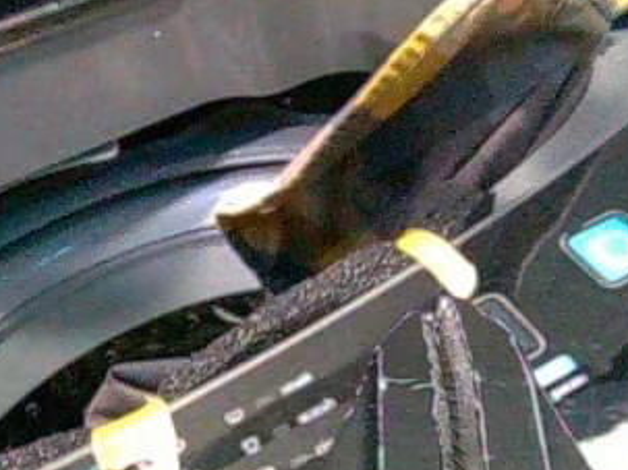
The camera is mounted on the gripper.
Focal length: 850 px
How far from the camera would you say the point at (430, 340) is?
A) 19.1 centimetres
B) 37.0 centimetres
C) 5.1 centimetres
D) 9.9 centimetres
D)

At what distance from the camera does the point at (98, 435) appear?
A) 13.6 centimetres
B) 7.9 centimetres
A)

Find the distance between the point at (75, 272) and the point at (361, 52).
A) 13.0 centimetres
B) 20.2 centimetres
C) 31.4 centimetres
B)

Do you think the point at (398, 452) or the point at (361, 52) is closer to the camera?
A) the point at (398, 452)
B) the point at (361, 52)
A)

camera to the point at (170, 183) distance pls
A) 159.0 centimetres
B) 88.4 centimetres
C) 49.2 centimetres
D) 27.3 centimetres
C)

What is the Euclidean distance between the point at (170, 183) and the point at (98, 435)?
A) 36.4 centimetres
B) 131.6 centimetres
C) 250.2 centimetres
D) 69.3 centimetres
A)

